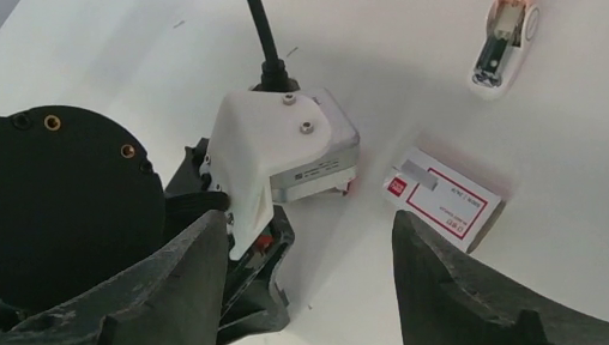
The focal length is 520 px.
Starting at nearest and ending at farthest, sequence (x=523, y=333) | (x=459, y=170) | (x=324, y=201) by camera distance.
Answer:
(x=523, y=333), (x=459, y=170), (x=324, y=201)

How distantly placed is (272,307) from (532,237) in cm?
15.3

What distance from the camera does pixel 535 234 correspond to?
287mm

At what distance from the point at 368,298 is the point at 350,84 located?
0.513 ft

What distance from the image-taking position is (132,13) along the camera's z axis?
21.37 inches

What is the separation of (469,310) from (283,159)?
4.99 inches

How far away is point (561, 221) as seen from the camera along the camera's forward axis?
0.283 m

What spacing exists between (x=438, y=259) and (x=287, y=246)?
0.470 feet

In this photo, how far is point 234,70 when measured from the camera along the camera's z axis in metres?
0.442

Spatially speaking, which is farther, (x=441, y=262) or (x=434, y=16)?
(x=434, y=16)

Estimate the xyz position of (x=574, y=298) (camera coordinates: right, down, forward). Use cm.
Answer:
(14.2, 6.6, 26.7)

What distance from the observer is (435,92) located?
34.6cm

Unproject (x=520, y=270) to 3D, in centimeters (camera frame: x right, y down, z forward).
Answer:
(12.0, 5.4, 28.4)

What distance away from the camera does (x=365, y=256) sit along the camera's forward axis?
1.079 feet

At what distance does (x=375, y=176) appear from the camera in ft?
1.132

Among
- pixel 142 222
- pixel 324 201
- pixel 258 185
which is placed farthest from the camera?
pixel 324 201

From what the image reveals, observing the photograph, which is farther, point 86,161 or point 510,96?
point 510,96

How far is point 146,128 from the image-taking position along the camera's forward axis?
0.466m

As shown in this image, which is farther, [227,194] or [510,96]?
[510,96]

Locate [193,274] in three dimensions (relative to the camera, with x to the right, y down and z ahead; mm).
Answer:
(-23, 21, 106)

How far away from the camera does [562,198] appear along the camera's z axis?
0.287 m

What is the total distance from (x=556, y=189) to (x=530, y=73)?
0.079 meters

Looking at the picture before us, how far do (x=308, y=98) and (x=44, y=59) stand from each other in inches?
19.35
